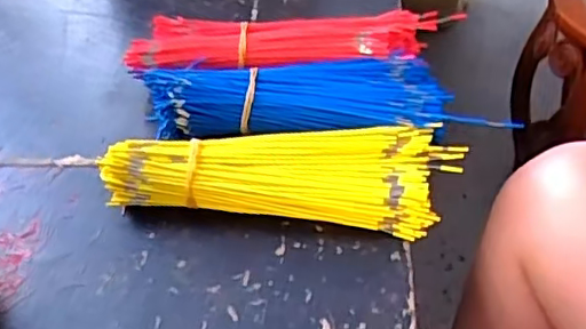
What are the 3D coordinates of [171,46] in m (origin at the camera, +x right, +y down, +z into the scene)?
(-0.111, -0.108, 0.612)

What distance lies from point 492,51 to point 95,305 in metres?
1.38

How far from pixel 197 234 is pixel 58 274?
0.338 ft

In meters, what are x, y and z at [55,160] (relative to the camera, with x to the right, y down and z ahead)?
(-0.201, -0.003, 0.565)

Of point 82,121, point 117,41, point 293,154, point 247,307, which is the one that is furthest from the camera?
point 117,41

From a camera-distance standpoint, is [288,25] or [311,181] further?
[288,25]

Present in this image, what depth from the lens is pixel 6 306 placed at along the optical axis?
467mm

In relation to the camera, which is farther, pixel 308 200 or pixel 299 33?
pixel 299 33

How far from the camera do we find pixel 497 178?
1199mm

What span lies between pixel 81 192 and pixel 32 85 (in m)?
0.19

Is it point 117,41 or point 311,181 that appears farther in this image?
point 117,41

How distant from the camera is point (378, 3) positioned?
0.73 meters

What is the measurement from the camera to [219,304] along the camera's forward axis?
1.490 ft

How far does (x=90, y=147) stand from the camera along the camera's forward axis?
1.889ft

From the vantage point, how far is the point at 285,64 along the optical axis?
1.918 ft

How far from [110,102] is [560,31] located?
2.205 feet

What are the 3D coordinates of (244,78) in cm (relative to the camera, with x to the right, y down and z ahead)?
(-4.1, -7.2, 56.2)

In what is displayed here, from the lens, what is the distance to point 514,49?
1646mm

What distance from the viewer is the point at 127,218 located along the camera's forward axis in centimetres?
51.2

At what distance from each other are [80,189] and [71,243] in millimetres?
53

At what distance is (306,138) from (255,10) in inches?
9.97

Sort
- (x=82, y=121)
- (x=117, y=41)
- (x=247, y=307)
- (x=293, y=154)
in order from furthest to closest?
1. (x=117, y=41)
2. (x=82, y=121)
3. (x=293, y=154)
4. (x=247, y=307)

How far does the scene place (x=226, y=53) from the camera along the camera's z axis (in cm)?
60.3
